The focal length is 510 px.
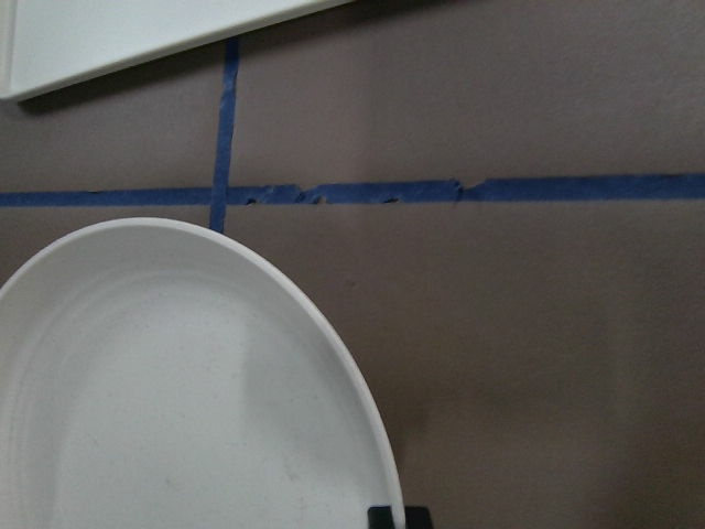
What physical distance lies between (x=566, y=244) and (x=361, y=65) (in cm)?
12.5

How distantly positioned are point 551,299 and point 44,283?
0.671ft

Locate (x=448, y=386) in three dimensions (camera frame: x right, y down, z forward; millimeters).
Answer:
(39, 51, 210)

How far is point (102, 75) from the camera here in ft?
1.04

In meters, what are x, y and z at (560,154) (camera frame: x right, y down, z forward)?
(0.082, -0.043, 0.202)

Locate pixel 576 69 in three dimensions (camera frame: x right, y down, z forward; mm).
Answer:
(89, -77, 203)

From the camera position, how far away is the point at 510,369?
0.20 metres

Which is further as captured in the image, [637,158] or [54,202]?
[54,202]

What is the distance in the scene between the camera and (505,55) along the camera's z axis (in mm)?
215

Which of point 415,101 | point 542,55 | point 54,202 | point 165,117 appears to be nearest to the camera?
point 542,55

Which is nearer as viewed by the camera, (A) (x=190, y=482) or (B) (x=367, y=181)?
(A) (x=190, y=482)

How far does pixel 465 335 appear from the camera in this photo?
20.9 centimetres

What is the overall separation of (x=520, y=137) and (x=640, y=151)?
0.04m

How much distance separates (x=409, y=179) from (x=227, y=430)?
0.424 ft

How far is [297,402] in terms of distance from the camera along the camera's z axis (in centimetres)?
19.2

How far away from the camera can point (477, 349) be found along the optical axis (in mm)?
207

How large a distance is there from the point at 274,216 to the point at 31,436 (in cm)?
14.9

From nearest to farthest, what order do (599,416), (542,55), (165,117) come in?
(599,416), (542,55), (165,117)

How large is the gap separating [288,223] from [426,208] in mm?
70

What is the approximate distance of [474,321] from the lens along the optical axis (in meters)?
0.21

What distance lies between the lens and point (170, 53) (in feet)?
0.94

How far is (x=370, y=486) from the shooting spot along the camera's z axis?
18.2cm

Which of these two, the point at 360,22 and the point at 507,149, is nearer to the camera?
the point at 507,149
